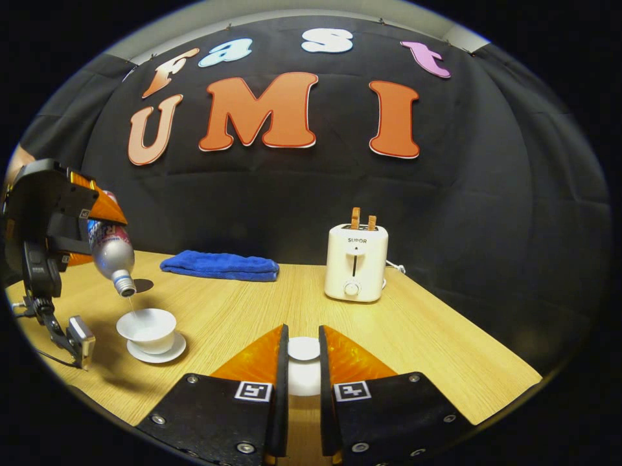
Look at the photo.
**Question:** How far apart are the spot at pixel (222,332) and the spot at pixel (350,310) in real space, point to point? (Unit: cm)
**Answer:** Around 24.3 cm, point to point.

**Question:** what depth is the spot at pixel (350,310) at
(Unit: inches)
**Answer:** Maybe 15.0 in.

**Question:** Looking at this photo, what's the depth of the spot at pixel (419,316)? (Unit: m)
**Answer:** About 0.331 m.

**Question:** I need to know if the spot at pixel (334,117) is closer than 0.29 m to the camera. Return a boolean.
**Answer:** False

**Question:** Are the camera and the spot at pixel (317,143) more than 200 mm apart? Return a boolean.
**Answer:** True

